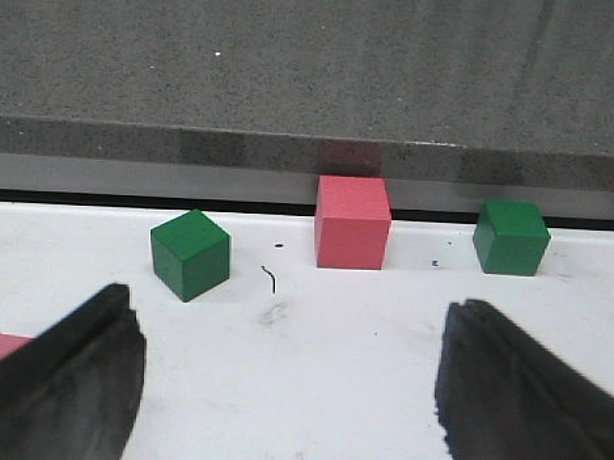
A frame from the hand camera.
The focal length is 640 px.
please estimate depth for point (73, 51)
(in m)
0.66 m.
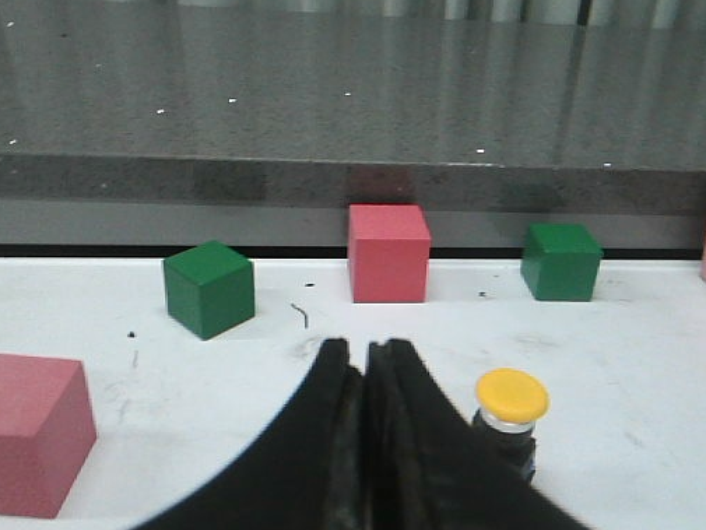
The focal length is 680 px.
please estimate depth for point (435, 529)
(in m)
0.07 m.
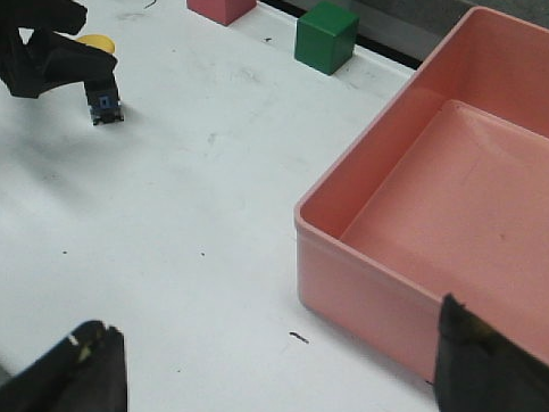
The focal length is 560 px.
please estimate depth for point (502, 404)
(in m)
0.09 m.
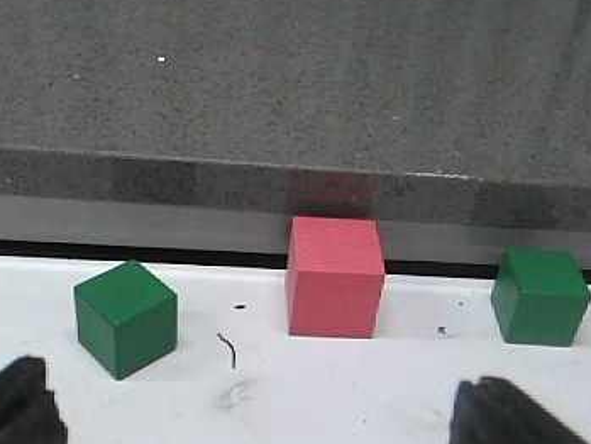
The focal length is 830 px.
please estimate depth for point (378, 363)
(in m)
0.56 m.
